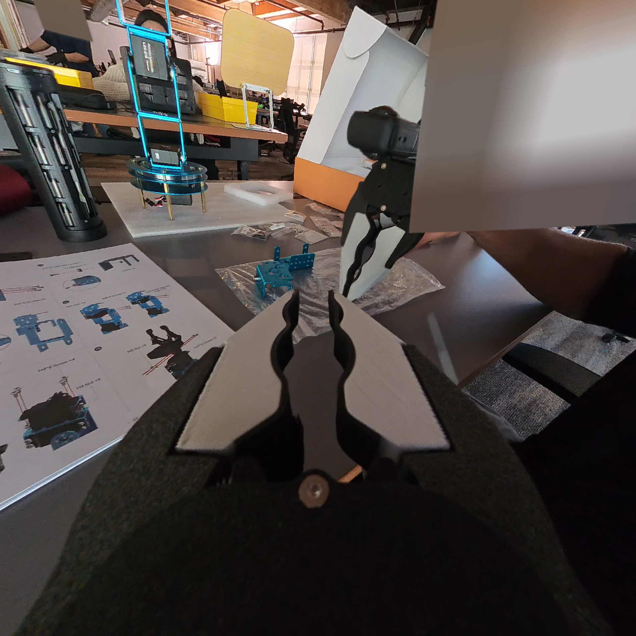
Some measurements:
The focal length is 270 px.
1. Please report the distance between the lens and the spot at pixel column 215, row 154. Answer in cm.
125.0 cm
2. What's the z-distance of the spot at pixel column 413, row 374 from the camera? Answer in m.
0.083 m
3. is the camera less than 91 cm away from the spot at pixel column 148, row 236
yes
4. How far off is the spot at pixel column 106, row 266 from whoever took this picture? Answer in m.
0.327 m
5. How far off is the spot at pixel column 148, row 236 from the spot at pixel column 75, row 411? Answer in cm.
30.5 cm
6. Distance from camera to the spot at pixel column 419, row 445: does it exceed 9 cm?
no
